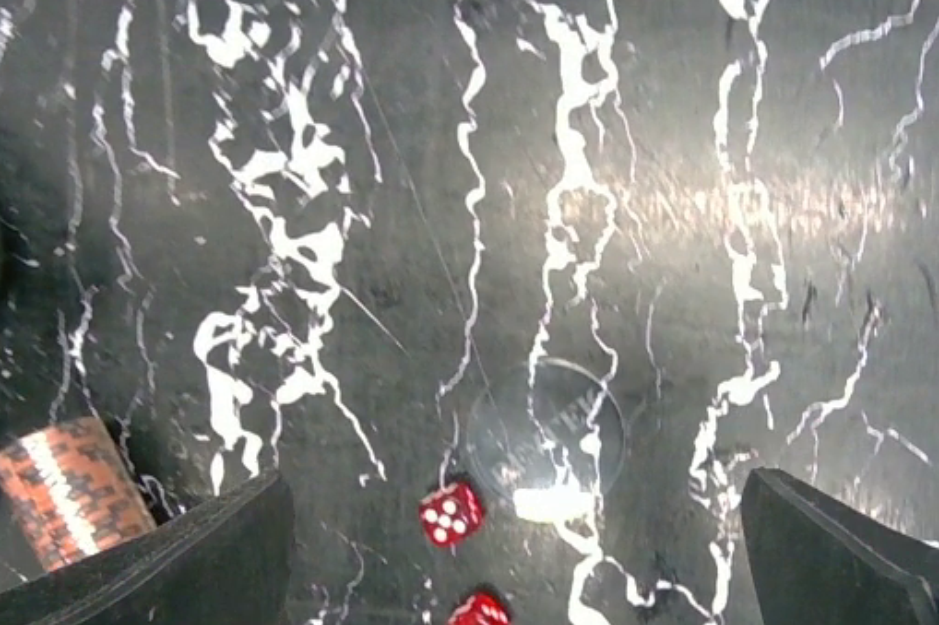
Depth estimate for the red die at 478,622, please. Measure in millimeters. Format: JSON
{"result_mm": 288}
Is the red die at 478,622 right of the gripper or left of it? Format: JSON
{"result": "left"}
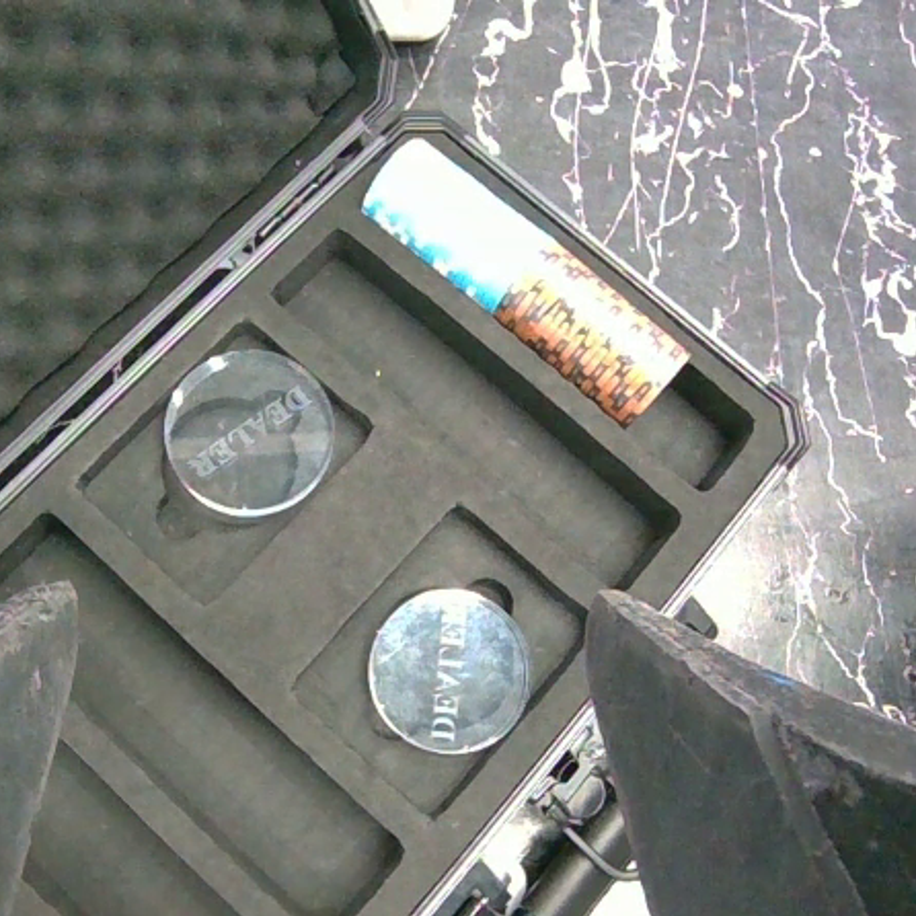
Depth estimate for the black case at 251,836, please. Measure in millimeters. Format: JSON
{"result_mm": 312}
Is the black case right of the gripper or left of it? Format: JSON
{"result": "left"}
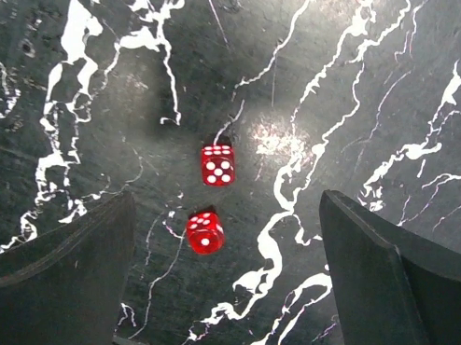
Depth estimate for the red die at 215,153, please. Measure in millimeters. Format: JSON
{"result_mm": 215}
